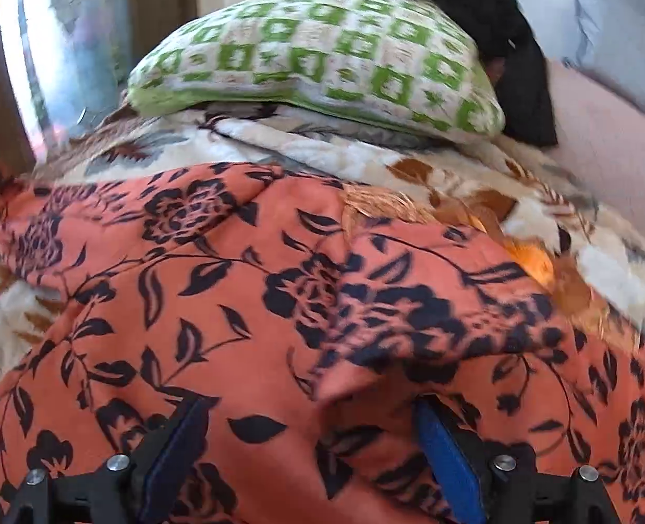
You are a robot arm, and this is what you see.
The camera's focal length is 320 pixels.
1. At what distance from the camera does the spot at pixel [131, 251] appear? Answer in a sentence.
I'd estimate 17.4 cm.
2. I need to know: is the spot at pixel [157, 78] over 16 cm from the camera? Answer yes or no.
yes
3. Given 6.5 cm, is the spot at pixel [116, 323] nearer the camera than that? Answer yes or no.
no
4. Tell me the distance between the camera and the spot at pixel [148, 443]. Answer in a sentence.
It's 6.9 cm away.
